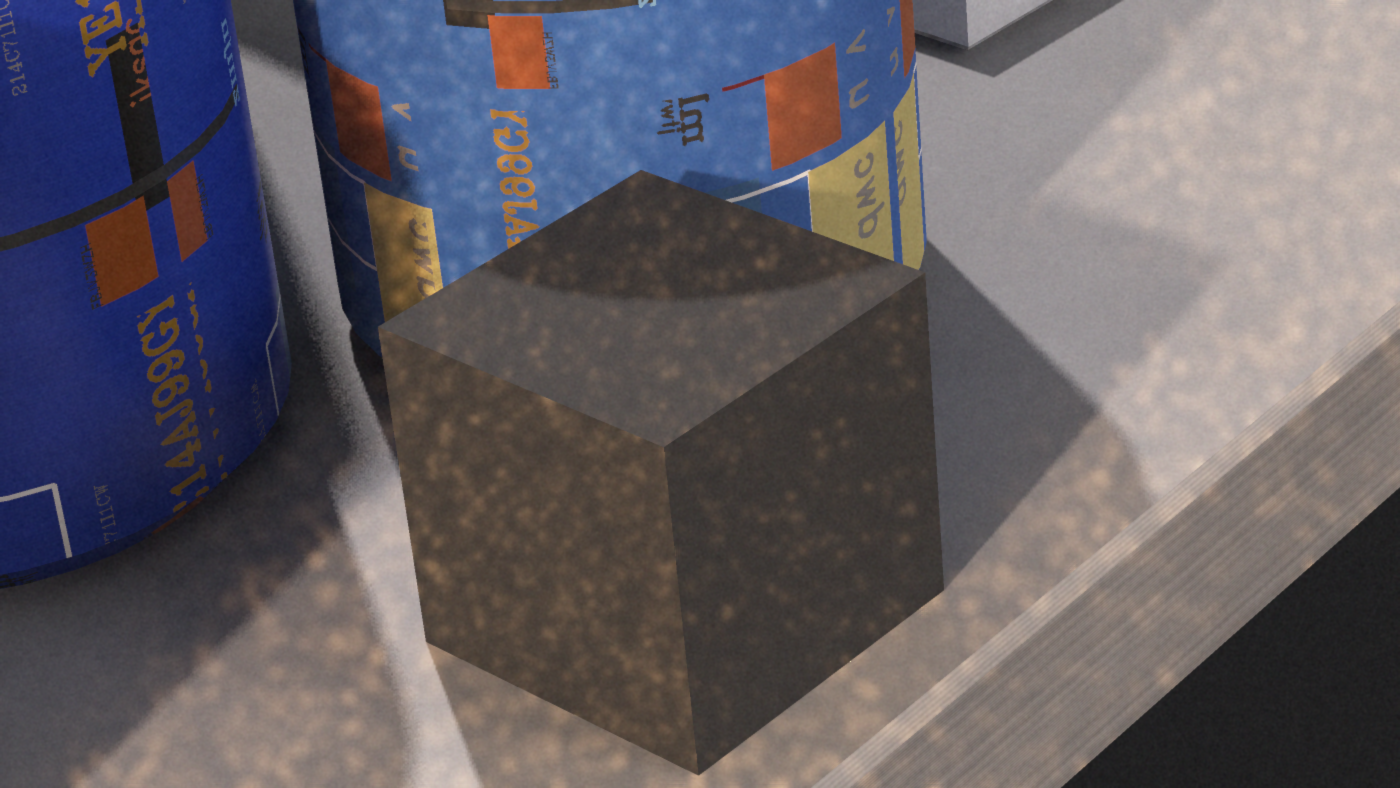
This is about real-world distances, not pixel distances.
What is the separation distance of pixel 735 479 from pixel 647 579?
1.5cm

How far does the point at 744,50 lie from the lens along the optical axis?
1.481ft

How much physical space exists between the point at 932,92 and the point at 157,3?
155 millimetres

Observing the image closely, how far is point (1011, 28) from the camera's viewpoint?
1.869 ft

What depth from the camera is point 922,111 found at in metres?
0.549

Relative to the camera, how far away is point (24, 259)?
1.420ft

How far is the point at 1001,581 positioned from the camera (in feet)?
1.455

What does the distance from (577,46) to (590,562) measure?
0.070 metres

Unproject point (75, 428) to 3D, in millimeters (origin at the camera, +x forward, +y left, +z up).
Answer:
(446, 76, -4)

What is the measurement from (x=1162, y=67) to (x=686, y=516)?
0.182 m

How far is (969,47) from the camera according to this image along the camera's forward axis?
56.3 cm

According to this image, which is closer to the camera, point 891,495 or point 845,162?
point 891,495

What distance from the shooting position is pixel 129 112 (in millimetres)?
435

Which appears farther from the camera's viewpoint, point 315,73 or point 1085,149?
point 1085,149

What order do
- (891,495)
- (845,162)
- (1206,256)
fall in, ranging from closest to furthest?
(891,495)
(845,162)
(1206,256)

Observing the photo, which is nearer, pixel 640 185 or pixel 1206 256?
pixel 640 185

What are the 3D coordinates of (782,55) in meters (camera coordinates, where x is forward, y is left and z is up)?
(0.455, -0.010, 0.042)

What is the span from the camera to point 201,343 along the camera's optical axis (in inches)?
17.97

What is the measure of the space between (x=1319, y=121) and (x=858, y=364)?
0.146 m

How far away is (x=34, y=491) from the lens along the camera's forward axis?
44.8 cm

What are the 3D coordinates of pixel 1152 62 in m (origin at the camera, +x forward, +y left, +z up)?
(0.556, -0.069, 0.050)

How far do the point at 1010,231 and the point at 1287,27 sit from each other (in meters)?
0.074

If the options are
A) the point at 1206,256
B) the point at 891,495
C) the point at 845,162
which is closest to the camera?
the point at 891,495
